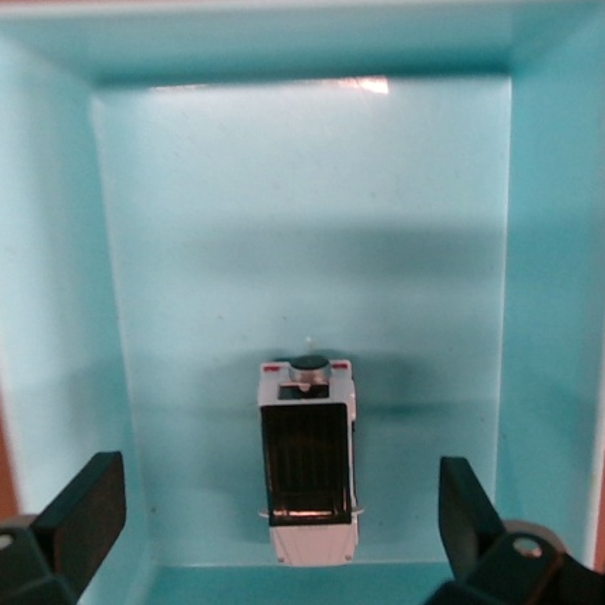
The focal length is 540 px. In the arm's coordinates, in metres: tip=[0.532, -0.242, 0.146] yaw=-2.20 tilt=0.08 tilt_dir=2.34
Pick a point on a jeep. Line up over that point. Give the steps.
Jeep: at (308, 460)
Where the gripper would land: (303, 331)
Gap right in the image ≈ 0.003 m
Gap up in the image ≈ -0.050 m
Image right, in the arm's axes = (cos(yaw), sin(yaw)) = (cos(-2.20), sin(-2.20)) = (-0.589, -0.808)
Image up, in the arm's axes = (-sin(yaw), cos(yaw)) = (0.808, -0.589)
Move = gap right · image right + gap up · image up = 0.003 · (-0.589, -0.808) + (-0.050) · (0.808, -0.589) = (-0.042, 0.027) m
New position = tip + move = (0.532, -0.242) + (-0.042, 0.027) = (0.490, -0.215) m
Length of the move = √((-0.042)² + 0.027²) = 0.050 m
Already lined up (within 0.02 m)? 0.050 ≥ 0.02, so no
